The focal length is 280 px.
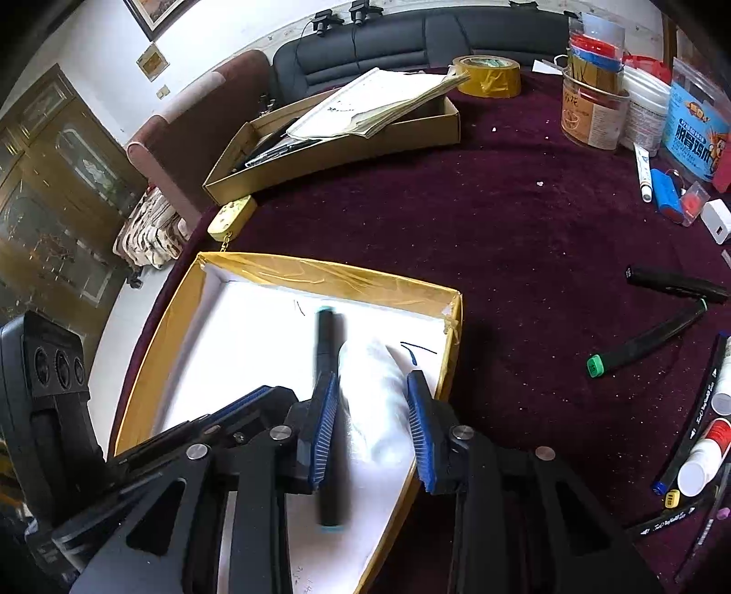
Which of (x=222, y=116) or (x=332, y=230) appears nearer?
(x=332, y=230)

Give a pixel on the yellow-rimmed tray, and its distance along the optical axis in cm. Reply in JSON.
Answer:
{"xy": [329, 274], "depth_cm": 17.4}

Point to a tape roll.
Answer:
(489,76)

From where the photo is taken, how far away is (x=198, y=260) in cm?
21.5

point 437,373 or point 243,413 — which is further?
point 437,373

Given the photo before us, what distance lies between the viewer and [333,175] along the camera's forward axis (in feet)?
0.90

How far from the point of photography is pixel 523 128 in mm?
237

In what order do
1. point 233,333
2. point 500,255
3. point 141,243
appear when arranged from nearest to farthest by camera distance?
point 500,255, point 233,333, point 141,243

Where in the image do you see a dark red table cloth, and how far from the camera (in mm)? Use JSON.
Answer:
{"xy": [503, 238], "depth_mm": 185}

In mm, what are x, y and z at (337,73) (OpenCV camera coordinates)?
(-136, -1087, 955)

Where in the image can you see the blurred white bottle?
(375,402)

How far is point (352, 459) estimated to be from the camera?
142 mm

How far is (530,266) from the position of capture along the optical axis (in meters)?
0.17

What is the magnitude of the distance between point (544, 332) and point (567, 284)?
0.136 ft

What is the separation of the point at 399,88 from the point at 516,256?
246mm

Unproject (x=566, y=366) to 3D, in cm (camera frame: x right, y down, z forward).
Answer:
(11.9, 3.4, 13.5)

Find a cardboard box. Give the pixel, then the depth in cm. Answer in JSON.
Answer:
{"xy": [338, 151], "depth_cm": 24.9}

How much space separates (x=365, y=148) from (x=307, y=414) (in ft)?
0.83

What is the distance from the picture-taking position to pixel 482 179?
0.22 metres

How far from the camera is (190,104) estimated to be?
786 millimetres

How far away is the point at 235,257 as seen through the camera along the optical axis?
0.20 meters

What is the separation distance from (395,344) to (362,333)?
0.02m
